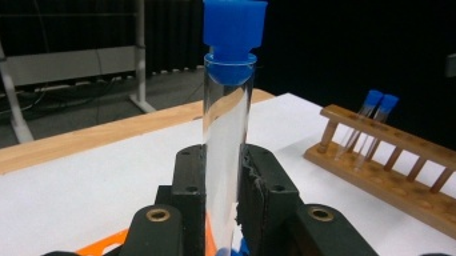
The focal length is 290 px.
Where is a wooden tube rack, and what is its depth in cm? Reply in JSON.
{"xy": [447, 212], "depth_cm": 36.1}
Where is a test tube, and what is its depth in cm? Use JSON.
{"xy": [374, 95], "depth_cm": 36.8}
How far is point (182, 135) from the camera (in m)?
0.484
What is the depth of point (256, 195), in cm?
8.2
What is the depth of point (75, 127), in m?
1.690
